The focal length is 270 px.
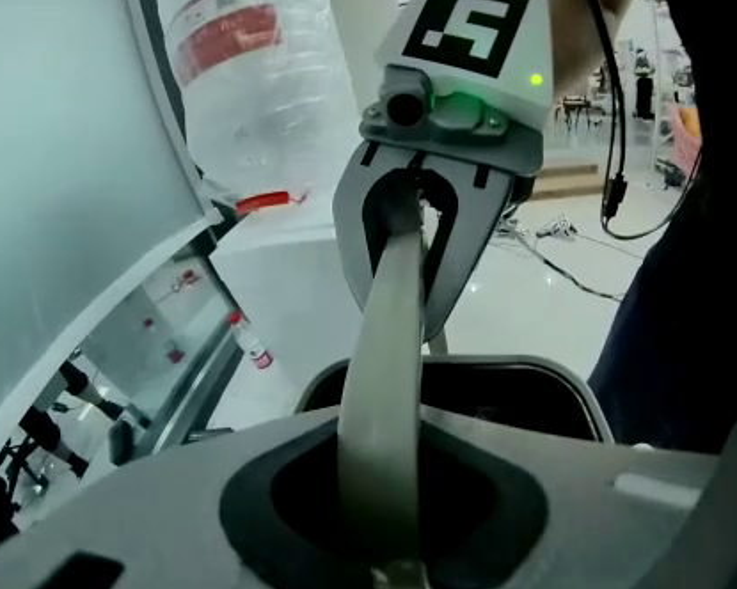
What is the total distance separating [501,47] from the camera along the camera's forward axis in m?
0.090

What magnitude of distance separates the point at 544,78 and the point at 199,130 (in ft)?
1.305

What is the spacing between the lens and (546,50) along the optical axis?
3.26 inches

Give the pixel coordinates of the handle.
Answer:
[391,359]

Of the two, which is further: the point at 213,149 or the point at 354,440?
the point at 213,149

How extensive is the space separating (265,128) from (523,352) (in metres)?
1.174

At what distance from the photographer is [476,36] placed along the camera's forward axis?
0.304ft

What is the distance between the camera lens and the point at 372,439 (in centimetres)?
7.5

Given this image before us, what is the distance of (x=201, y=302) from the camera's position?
0.999 m

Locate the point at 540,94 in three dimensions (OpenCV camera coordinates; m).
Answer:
(0.078, -0.090, 0.090)

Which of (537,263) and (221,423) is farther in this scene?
(537,263)

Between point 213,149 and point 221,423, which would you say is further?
point 221,423

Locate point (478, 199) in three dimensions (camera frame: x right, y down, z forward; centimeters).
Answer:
(5.6, -4.8, 12.6)

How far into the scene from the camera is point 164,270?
842 mm

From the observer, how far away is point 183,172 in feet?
2.363

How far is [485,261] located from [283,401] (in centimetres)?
139.8

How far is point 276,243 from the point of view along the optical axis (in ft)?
1.132

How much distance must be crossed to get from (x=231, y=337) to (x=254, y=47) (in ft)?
2.791
